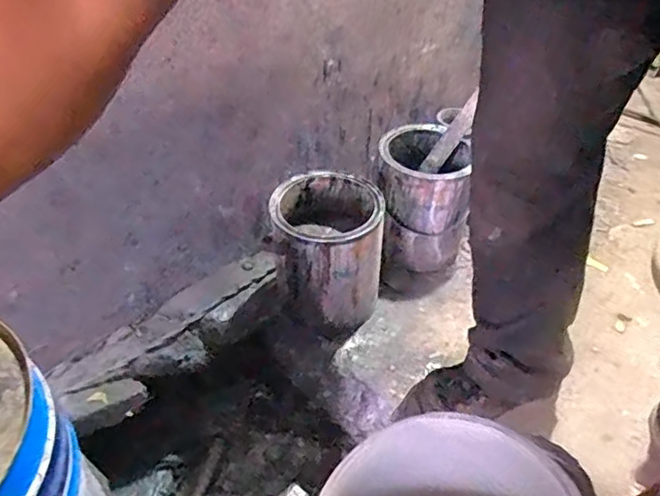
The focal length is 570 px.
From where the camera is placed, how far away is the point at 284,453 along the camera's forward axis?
3.272 ft

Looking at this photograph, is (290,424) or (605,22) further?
(290,424)

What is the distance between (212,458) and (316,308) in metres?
0.367

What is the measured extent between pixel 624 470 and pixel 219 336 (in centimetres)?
63.1

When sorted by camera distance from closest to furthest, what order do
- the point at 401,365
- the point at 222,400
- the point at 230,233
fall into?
the point at 401,365 → the point at 230,233 → the point at 222,400

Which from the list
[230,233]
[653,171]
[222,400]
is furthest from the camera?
[653,171]

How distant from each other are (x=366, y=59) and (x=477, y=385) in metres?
0.578

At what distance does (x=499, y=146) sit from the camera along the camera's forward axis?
1.744 feet

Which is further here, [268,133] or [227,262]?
[227,262]

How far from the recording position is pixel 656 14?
1.519ft

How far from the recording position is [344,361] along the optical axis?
876 mm

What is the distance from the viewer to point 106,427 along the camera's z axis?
85.5 cm

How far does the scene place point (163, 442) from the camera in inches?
41.47

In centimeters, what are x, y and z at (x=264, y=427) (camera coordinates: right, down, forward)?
(-12.0, 32.7, 103.6)

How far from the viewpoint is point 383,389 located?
838 mm

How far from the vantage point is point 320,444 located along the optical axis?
0.982m

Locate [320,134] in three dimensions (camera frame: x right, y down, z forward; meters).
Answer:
(-0.016, -0.201, 1.004)

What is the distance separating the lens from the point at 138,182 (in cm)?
78.9

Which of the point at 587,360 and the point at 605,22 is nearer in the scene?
the point at 605,22

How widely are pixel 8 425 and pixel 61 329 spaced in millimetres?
442

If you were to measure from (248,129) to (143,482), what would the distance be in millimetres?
653

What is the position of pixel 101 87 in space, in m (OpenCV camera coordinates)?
(-0.134, -0.095, 0.335)

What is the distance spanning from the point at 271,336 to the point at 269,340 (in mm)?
22
